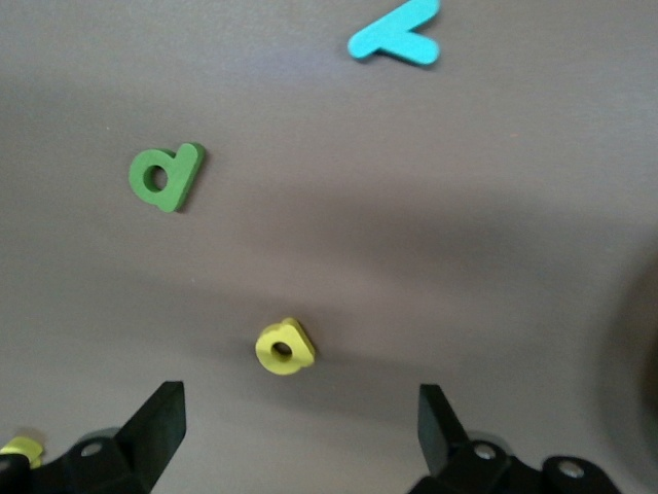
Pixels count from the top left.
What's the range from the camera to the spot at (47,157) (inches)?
7 inches
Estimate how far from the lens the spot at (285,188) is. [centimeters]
17 centimeters
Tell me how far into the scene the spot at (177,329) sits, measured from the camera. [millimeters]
199 millimeters
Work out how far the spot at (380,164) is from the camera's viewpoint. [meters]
0.17 meters
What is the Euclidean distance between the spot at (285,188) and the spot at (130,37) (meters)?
0.09 meters
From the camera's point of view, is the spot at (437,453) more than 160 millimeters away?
nope
